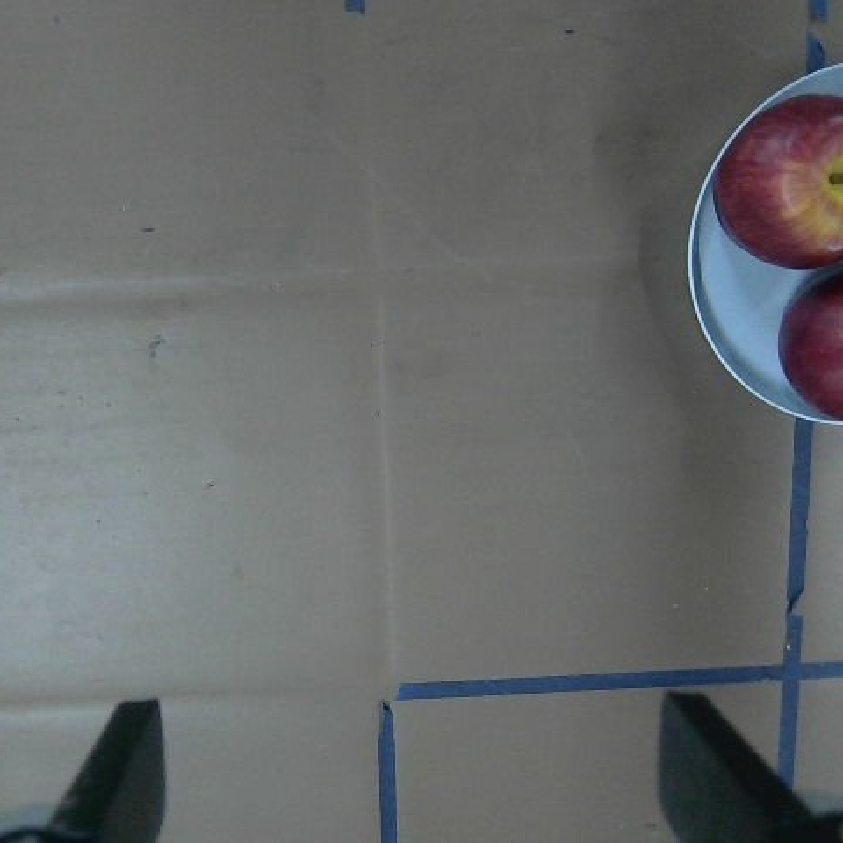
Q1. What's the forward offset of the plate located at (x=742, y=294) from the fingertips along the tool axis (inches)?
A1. 11.3 inches.

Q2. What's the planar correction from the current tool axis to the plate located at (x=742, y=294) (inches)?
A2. Right by 7.7 inches, up by 3.9 inches.

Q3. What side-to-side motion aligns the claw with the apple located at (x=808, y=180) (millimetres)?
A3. Right by 190 millimetres.

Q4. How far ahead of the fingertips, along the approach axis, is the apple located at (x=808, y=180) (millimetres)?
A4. 216 millimetres.

